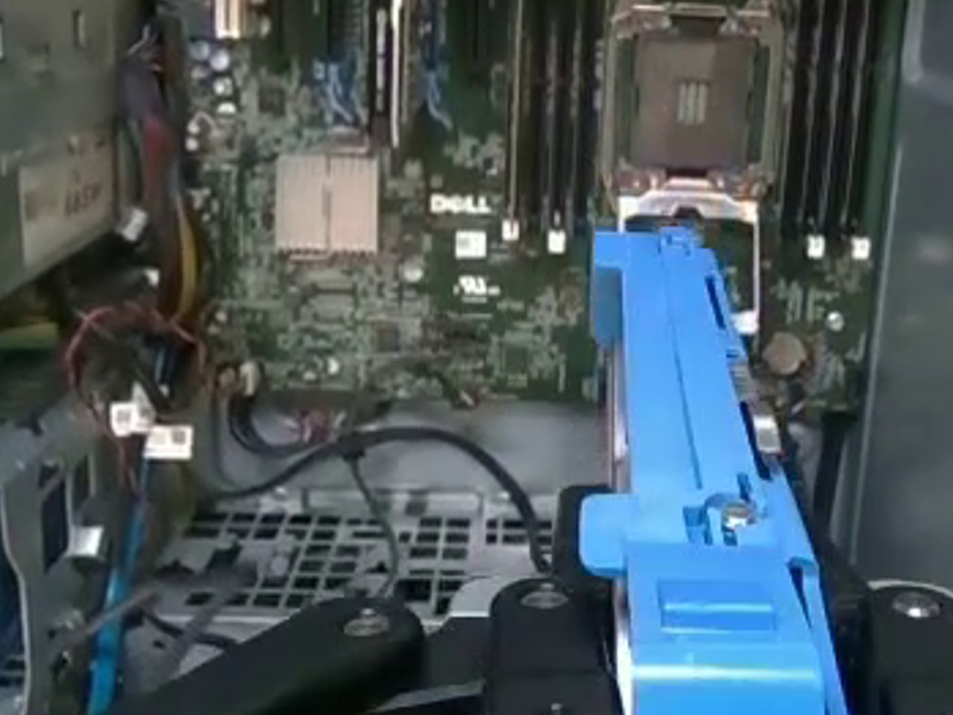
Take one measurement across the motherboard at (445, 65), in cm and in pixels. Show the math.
Real size ~ 31.1 cm
Endpoints: (182, 71), (895, 55)
Size in the image = sqrt((895 - 182)**2 + (71 - 55)**2) = 713 px
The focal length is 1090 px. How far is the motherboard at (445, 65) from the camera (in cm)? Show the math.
Distance = focal length * real size / size in the image = 1090 * 31.1 / 713 = 47.5 cm
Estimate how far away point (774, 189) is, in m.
0.49
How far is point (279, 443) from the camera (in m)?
0.51
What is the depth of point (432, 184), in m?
0.48
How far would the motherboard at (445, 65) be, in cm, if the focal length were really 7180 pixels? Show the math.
Distance = focal length * real size / size in the image = 7180 * 31.1 / 713 = 313.2 cm
